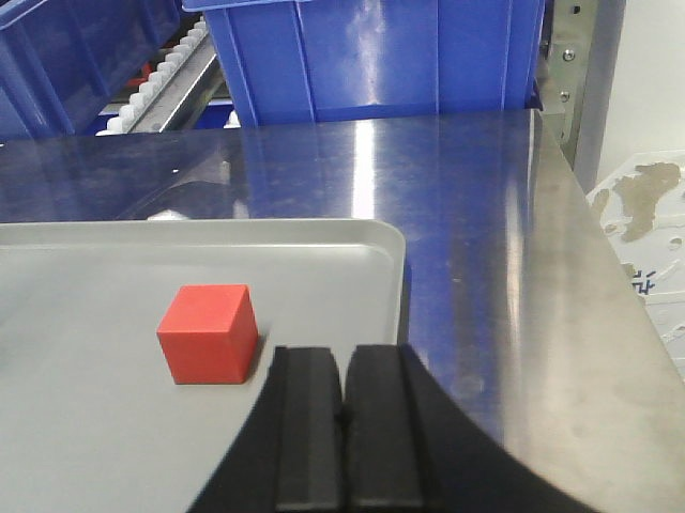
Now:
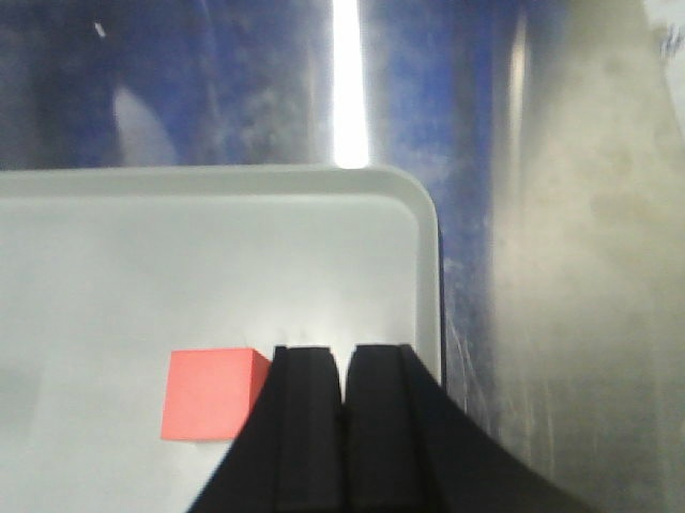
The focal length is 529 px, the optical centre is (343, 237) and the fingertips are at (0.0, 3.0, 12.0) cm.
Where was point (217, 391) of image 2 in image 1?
[212, 308]
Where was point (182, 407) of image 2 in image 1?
[181, 315]
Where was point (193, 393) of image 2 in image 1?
[193, 308]
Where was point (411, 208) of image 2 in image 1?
[390, 253]
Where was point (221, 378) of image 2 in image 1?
[218, 302]
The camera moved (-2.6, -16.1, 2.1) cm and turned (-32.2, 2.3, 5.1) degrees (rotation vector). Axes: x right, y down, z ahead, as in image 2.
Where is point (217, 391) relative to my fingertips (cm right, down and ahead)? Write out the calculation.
Same point in image 1: (212, 308)
Lens distortion: small
Without the rotation = (212, 308) rotated by (32.2, -2.3, -5.1) degrees = (170, 9)
Parallax in y = 9 - 391 = -382 px
Pixels from centre = 9 - 237 = -228 px
Depth = (focal length * move down - pixels from centre * move ahead) / parallax = (529 * (-16.1) - (-228) * 2.1) / (-382) = (-8516.9 - (-478.8)) / (-382) = -8038.1 / (-382) = 21.0 cm
Right of the camera = (x - centre x) * depth / focal length = (217 - 343) * 21.0 / 529 = -5.0 cm
Down from the camera = (y - centre y) * depth / focal length = (391 - 237) * 21.0 / 529 = 6.1 cm
From the fingertips = (right, down, depth) - fingertips = (-5.0, 6.1, 21.0) - (0.0, 3.0, 12.0) = (-5.0, 3.1, 9.0) cm
Between the fingers? no
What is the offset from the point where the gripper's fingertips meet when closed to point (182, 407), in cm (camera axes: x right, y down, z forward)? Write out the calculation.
Same point in image 1: (181, 315)
Lens distortion: small
Without the rotation = (181, 315) rotated by (32.2, -2.3, -5.1) degrees = (138, 20)
Parallax in y = 20 - 407 = -387 px
Pixels from centre = 20 - 237 = -217 px
Depth = (focal length * move down - pixels from centre * move ahead) / parallax = (529 * (-16.1) - (-217) * 2.1) / (-387) = (-8516.9 - (-455.7)) / (-387) = -8061.2 / (-387) = 20.8 cm
Right of the camera = (x - centre x) * depth / focal length = (182 - 343) * 20.8 / 529 = -6.3 cm
Down from the camera = (y - centre y) * depth / focal length = (407 - 237) * 20.8 / 529 = 6.7 cm
From the fingertips = (right, down, depth) - fingertips = (-6.3, 6.7, 20.8) - (0.0, 3.0, 12.0) = (-6.3, 3.7, 8.8) cm
Between the fingers? no
